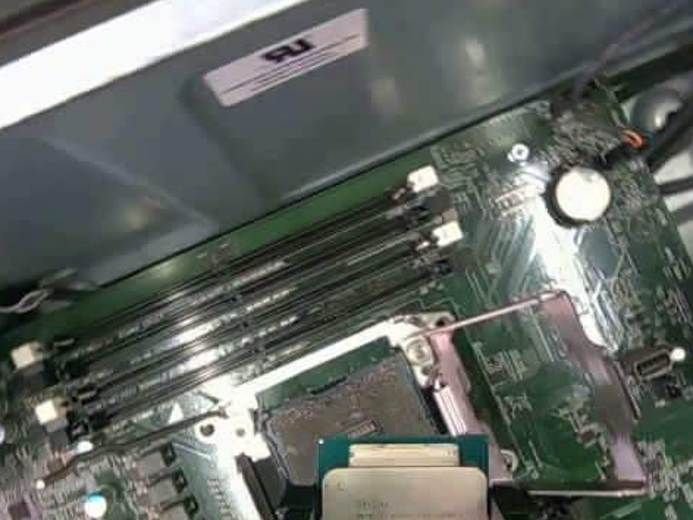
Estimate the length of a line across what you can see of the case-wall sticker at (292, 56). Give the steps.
Real size ≈ 3.1 cm
Edges: (212, 91), (367, 25)
Apparent size = √((367 - 212)² + (91 - 25)²) = 168 px
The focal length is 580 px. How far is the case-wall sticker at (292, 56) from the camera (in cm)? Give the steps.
Distance = focal length × real size / apparent size = 580 × 3.1 / 168 = 10.7 cm
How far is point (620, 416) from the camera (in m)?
0.22
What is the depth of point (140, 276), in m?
0.21
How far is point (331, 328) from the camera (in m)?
0.21
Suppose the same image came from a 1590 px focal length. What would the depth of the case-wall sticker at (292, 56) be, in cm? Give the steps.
Distance = focal length × real size / apparent size = 1590 × 3.1 / 168 = 29.3 cm
